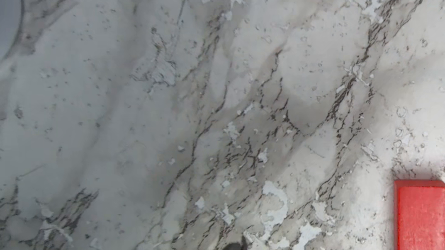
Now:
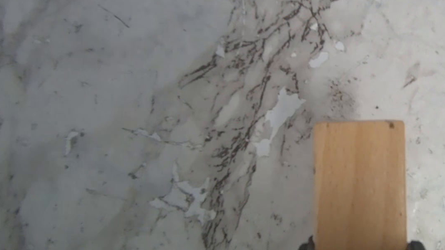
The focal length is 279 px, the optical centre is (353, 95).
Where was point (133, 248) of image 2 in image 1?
[321, 17]
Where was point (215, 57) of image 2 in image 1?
out of view
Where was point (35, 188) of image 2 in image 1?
out of view
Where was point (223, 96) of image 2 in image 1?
out of view
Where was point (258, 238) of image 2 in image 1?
[406, 50]
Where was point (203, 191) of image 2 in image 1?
[379, 1]
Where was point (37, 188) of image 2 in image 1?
out of view
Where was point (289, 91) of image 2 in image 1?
out of view
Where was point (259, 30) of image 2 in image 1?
out of view
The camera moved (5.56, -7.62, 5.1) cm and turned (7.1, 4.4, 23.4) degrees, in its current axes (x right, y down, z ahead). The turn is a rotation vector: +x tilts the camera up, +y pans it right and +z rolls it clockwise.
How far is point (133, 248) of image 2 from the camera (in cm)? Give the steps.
In image 1: (321, 17)
Lens distortion: small, but non-square pixels can throw off triangulation
Depth ≈ 12.9 cm
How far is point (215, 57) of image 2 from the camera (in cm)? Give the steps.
In image 1: out of view, so can't triangulate
Depth ≈ 14.0 cm
